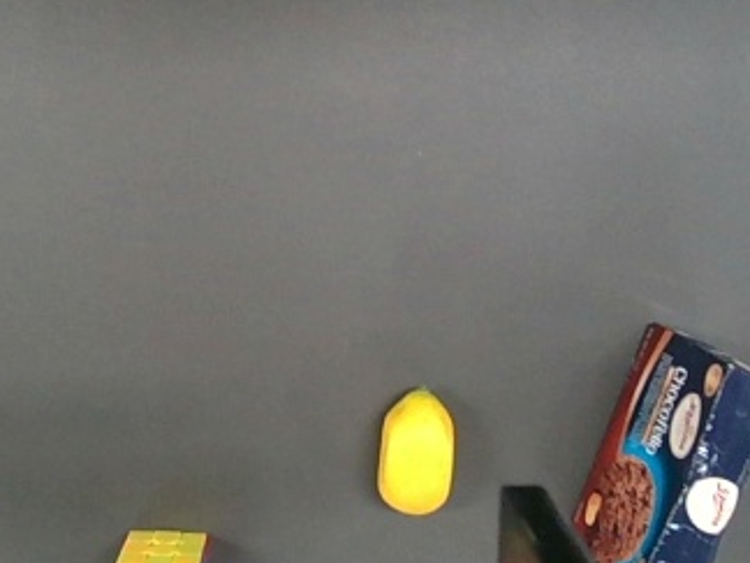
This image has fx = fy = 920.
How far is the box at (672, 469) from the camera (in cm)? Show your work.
Real size ~ 8.5 cm
Opposite edges: (604, 439), (737, 499)
Size in pixels = sqrt((737 - 604)**2 + (499 - 439)**2) = 146 px
Depth = focal length * real size / size in pixels = 920 * 8.5 / 146 = 53.6 cm
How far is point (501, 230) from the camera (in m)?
0.597
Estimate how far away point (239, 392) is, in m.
0.611
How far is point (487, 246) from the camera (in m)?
0.598
